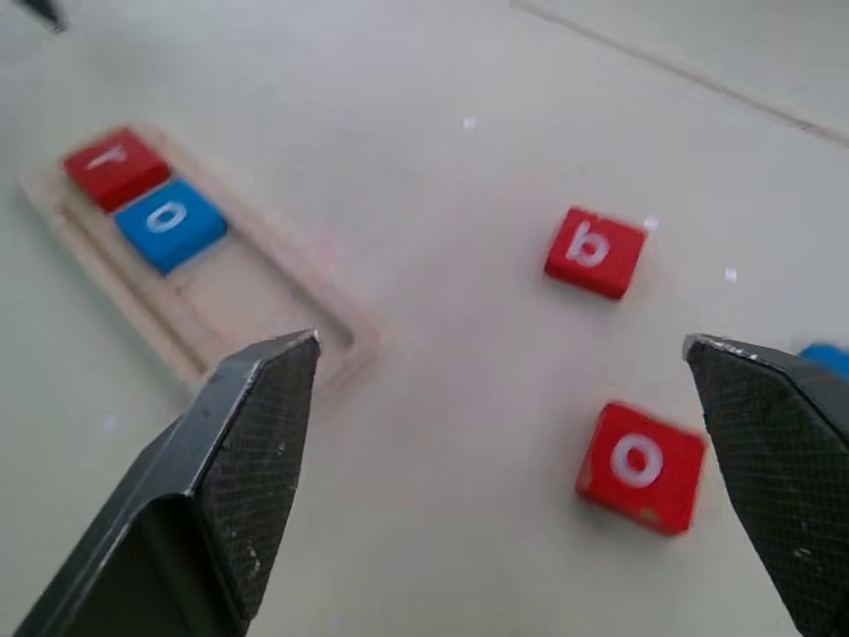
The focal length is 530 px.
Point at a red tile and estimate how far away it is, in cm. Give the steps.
Position in the image: (116, 169)
Edges: (82, 188), (150, 150)
Size in the image = √((150 - 82)² + (188 - 150)²) = 78 px
Physical size ≈ 3.3 cm
Depth = focal length × physical size / size in the image = 530 × 3.3 / 78 = 22.4 cm
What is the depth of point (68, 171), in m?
0.212
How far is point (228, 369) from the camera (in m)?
0.076
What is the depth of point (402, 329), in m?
0.187
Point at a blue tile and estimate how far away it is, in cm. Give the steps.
Position in the image: (173, 224)
Edges: (135, 248), (207, 200)
Size in the image = √((207 - 135)² + (248 - 200)²) = 87 px
Physical size ≈ 3.4 cm
Depth = focal length × physical size / size in the image = 530 × 3.4 / 87 = 20.7 cm
